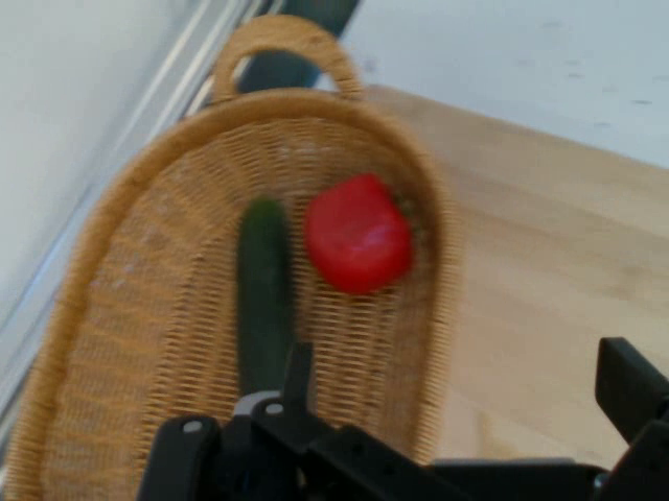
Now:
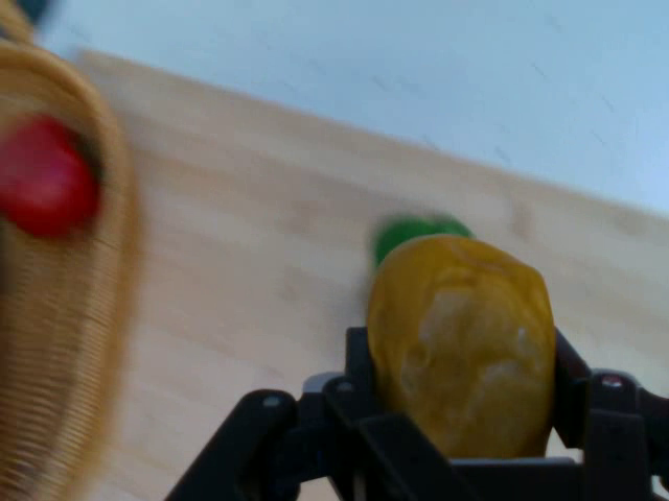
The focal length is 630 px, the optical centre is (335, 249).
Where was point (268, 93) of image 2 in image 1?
[588, 141]
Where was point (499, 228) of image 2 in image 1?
out of view
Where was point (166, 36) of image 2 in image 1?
[466, 73]
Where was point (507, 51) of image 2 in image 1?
out of view
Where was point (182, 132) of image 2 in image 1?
[492, 184]
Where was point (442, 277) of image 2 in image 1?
out of view
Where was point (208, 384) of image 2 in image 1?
hidden
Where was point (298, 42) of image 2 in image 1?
[622, 81]
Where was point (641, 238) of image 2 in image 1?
out of view
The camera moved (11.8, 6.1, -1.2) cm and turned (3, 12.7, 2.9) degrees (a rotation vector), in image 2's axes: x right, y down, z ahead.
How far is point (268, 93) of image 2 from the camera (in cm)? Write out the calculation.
Same point in image 1: (588, 141)
Lens distortion: small
Corrected for the turn = (588, 141) rotated by (-3, -12.7, -2.9) degrees = (431, 172)
Shift in x = 431 - 268 = 163 px
Pixels from centre = 431 - 335 = 96 px
Depth = (focal length * move right - pixels from centre * move ahead) / shift = (630 * 11.8 - 96 * (-1.2)) / 163 = (7434 - (-115.2)) / 163 = 7549.2 / 163 = 46.3 cm
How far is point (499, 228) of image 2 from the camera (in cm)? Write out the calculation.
Same point in image 1: out of view, so can't triangulate
Estimated depth: about 39.5 cm
